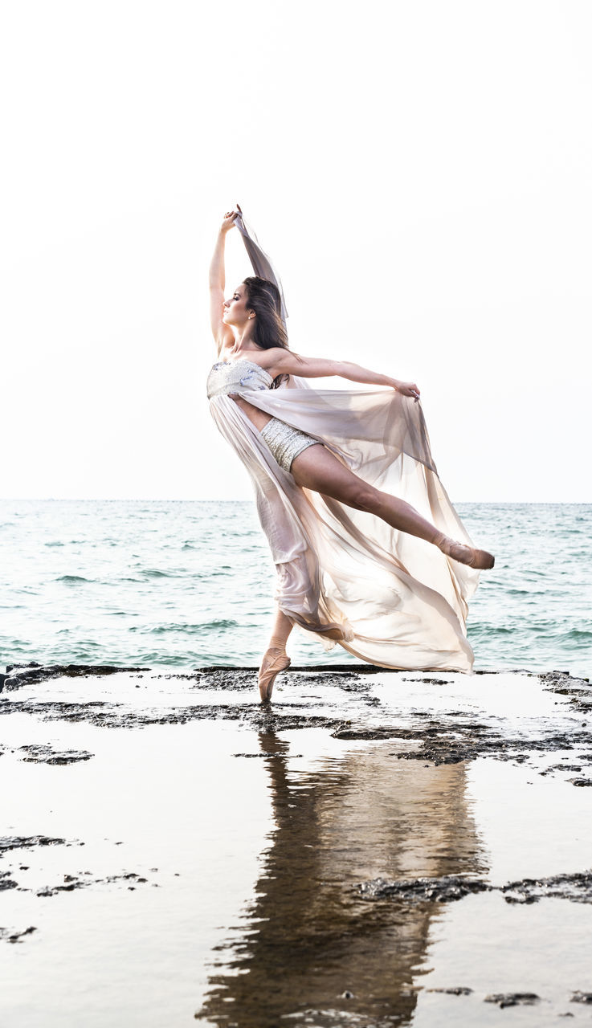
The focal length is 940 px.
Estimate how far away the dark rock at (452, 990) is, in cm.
184.6
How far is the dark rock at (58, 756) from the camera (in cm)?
380.7
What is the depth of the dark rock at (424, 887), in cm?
238.1
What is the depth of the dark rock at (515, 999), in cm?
181.1
